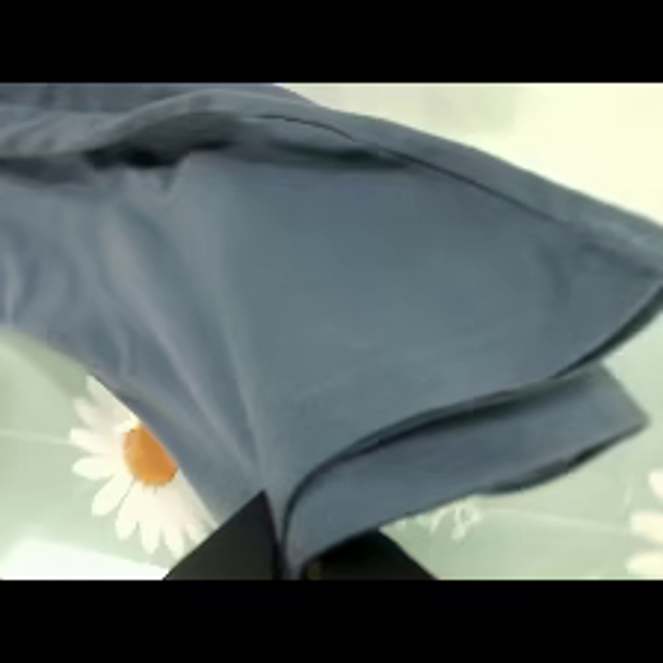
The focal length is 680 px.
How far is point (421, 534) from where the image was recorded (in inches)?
13.96

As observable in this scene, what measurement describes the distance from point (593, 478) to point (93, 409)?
287mm

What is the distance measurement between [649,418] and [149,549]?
29.6cm

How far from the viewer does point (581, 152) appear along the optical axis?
284 mm

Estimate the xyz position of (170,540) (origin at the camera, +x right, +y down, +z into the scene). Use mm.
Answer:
(-73, 107, 424)

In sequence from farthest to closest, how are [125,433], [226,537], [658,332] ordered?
1. [125,433]
2. [658,332]
3. [226,537]

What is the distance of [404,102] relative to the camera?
0.30 meters

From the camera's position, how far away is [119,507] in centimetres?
43.4

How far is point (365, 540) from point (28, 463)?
36.4 cm

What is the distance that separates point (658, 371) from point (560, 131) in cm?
11.0

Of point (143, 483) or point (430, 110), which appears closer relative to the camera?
point (430, 110)

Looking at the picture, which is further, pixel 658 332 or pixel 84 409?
pixel 84 409

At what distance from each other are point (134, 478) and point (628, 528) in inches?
10.86

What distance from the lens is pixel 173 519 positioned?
1.375 feet

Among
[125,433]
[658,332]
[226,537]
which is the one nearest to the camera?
[226,537]

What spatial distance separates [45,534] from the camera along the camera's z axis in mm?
465

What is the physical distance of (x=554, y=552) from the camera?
32.9 centimetres

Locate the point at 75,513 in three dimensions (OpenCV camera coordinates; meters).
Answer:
(-0.141, 0.096, 0.451)

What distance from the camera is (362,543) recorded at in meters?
0.15

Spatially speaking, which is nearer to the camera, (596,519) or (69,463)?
(596,519)

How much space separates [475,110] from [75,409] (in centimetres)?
29.0

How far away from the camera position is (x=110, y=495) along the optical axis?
17.14 inches

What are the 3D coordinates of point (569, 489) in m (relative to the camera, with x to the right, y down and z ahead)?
(0.133, 0.057, 0.320)
